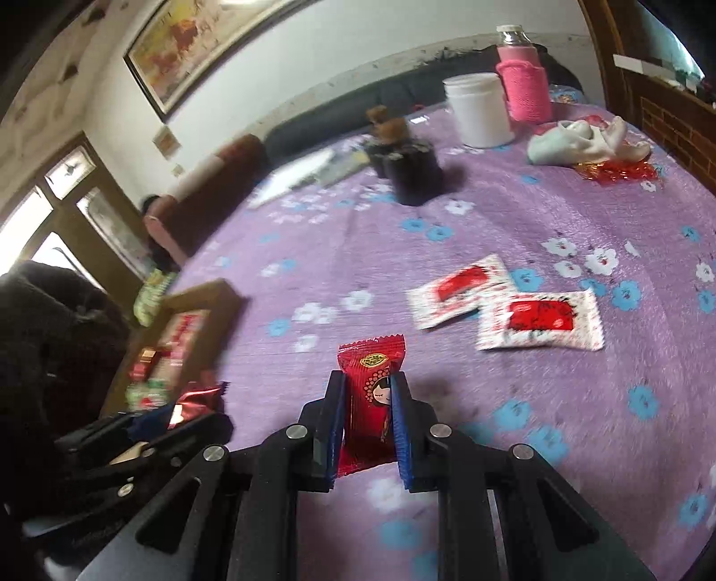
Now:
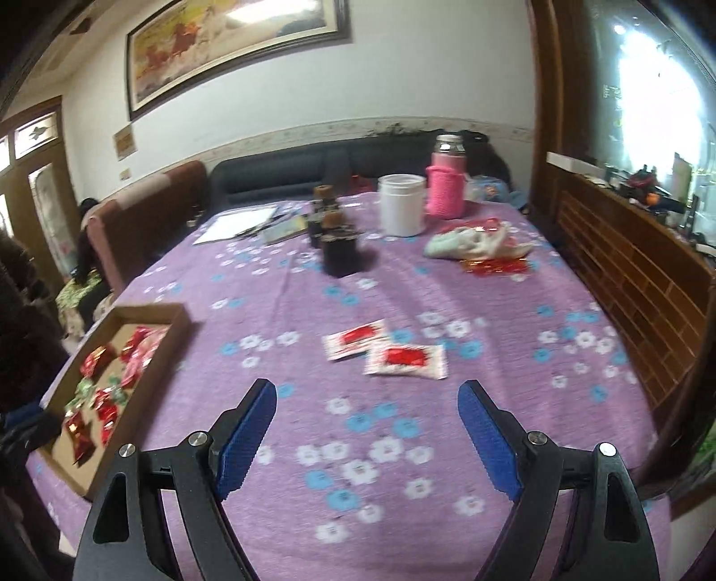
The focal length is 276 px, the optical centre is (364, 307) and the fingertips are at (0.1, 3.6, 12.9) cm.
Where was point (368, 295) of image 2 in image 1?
[465, 222]
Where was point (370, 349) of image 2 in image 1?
[482, 305]
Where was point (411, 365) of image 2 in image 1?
[552, 329]
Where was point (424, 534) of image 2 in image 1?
out of view
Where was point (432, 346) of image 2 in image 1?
[576, 292]
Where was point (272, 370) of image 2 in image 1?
[335, 353]
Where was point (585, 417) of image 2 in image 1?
out of view
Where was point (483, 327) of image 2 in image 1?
[633, 257]
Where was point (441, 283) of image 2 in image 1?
[561, 195]
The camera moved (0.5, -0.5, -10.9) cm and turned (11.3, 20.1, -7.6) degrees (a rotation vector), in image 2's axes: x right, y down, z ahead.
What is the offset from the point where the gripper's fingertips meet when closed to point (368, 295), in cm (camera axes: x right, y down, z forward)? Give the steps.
Same point in image 1: (465, 222)
Lens distortion: small
Corrected for the turn = (465, 222) rotated by (-11.3, -20.1, 7.6) degrees = (368, 289)
Shift in y = 289 - 295 = -6 px, too small to triangulate
Depth by eye ~ 36.1 cm
Right of the camera = (x - centre x) * depth / focal length = (368 - 364) * 36.1 / 276 = 0.5 cm
Down from the camera = (y - centre y) * depth / focal length = (295 - 307) * 36.1 / 276 = -1.6 cm
From the fingertips = (right, down, depth) - fingertips = (0.5, -1.6, 36.1) - (0.1, 3.6, 12.9) = (0.4, -5.2, 23.2) cm
Between the fingers? no
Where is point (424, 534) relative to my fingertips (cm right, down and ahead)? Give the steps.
Same point in image 1: out of view, so can't triangulate
Depth by eye ~ 14.3 cm
Right of the camera ~ 4.2 cm
Down from the camera ~ 16.1 cm
From the fingertips = (right, down, depth) - fingertips = (4.2, 16.1, 14.3) - (0.1, 3.6, 12.9) = (4.1, 12.5, 1.4) cm
Between the fingers? no
